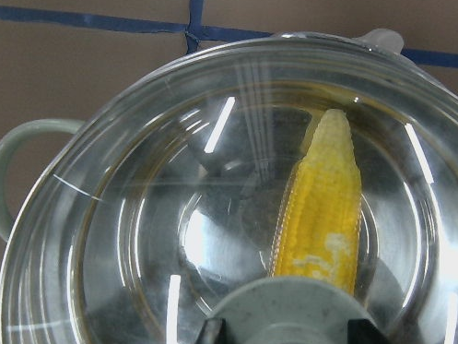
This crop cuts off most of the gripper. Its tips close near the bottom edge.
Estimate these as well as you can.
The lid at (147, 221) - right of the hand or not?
no
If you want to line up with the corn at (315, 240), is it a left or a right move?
right
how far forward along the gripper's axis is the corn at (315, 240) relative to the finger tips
0.080 meters
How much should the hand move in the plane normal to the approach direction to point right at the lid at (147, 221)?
left 0.080 meters / up 0.022 meters
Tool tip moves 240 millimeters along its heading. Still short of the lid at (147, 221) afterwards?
no
